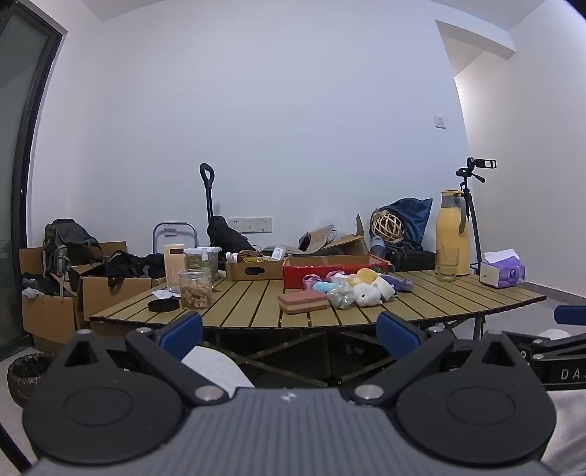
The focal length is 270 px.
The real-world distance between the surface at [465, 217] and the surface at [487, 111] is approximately 2.53m.
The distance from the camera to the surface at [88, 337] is 0.07m.
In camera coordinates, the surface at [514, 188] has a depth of 1.94m.
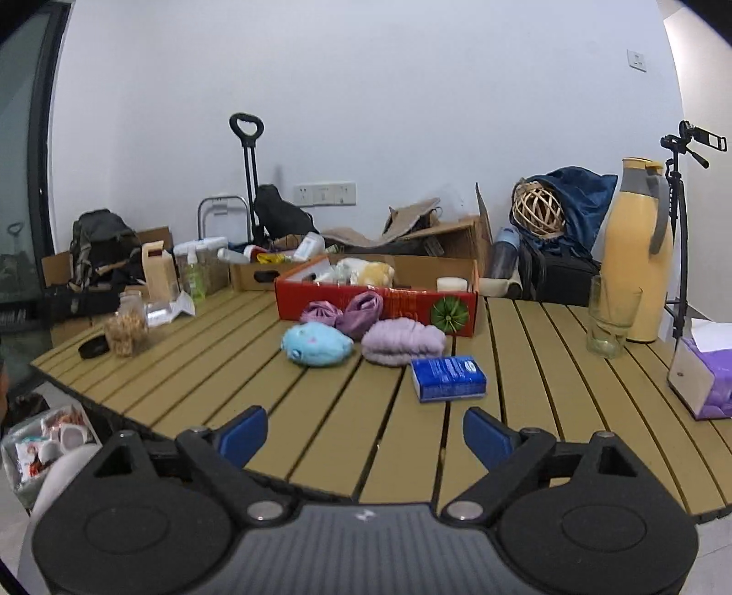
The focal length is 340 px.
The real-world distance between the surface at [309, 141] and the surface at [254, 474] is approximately 1.26m.
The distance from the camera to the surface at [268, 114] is 1.16m.
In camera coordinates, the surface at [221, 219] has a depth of 1.39m.
